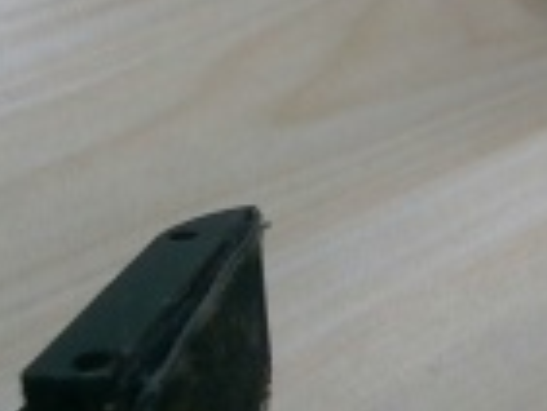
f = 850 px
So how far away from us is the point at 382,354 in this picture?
0.169 m

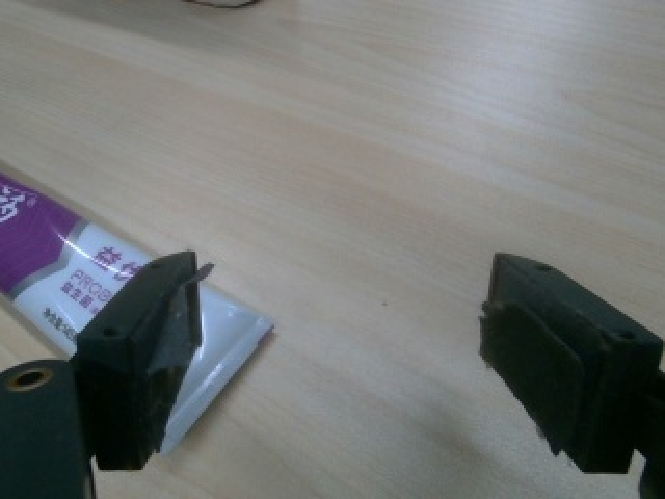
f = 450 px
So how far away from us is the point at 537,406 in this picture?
0.082 m

